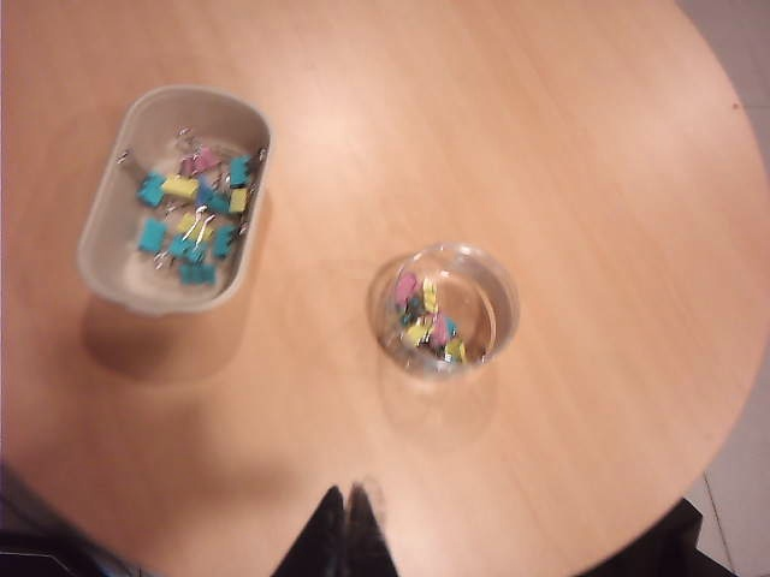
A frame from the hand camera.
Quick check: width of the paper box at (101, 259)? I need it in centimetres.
11.5 cm

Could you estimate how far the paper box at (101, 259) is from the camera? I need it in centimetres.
40.1 cm

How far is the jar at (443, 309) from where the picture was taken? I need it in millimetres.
470 mm

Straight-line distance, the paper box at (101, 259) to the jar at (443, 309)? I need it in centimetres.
26.8 cm

